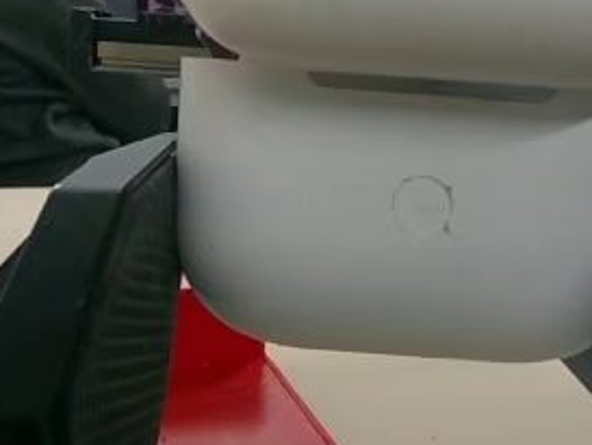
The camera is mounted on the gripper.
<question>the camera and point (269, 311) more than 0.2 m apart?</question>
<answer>no</answer>
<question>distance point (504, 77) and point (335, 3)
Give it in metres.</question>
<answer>0.017 m</answer>
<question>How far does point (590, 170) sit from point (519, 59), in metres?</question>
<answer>0.016 m</answer>
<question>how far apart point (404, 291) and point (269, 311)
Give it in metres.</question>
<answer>0.014 m</answer>
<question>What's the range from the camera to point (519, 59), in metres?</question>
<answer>0.075 m</answer>
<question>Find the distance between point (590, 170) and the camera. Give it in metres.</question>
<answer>0.083 m</answer>
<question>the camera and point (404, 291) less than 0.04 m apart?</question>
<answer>no</answer>
